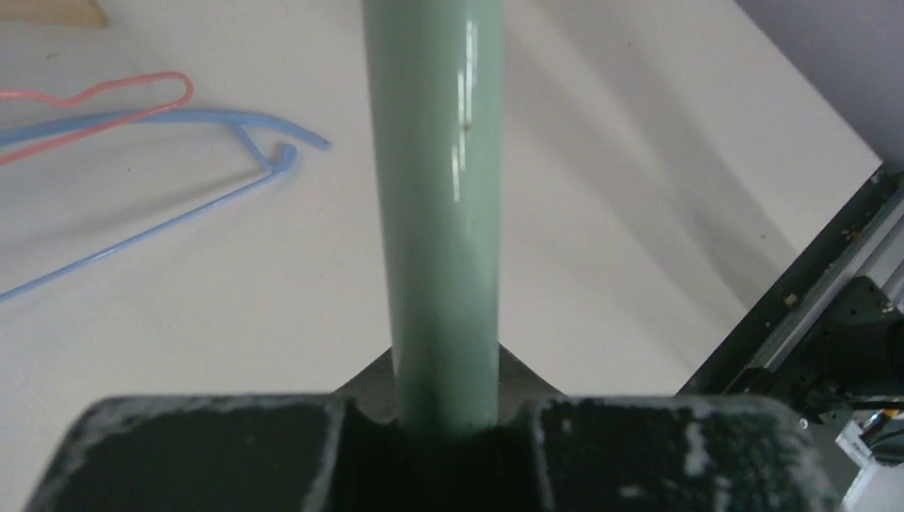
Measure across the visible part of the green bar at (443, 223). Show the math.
True size ≈ 1.5 cm
Endpoints: (382, 223), (499, 223)
Size in the image = 499 - 382 = 117 px
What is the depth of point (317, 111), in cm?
39.2
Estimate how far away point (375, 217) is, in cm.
37.7
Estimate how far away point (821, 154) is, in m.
0.52
